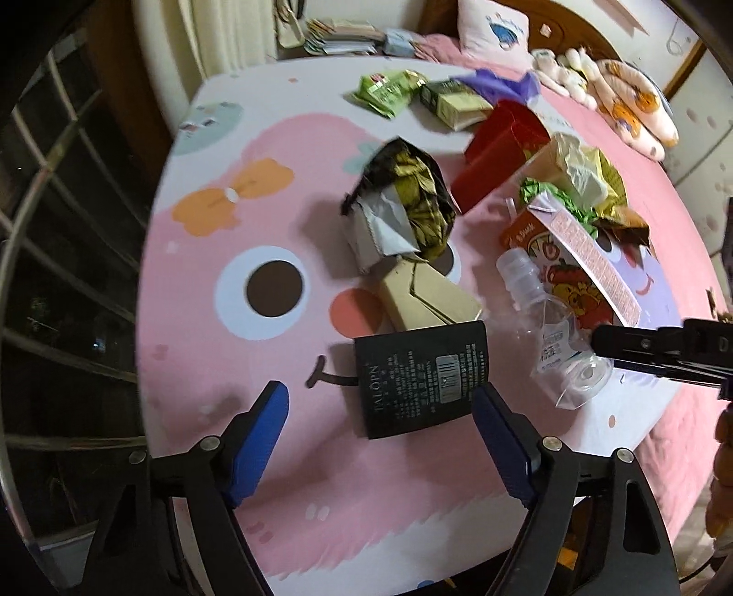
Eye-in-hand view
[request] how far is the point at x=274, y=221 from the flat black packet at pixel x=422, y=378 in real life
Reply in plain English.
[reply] I get 15.9 centimeters.
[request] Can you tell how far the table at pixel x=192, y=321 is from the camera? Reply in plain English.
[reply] About 16.8 centimeters from the camera.
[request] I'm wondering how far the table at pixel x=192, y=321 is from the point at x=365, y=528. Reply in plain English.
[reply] It comes to 18.1 centimeters.
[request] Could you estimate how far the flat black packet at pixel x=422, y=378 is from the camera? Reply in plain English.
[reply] Depth: 15.0 centimeters.
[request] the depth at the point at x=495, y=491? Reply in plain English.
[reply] Looks like 15.6 centimeters.
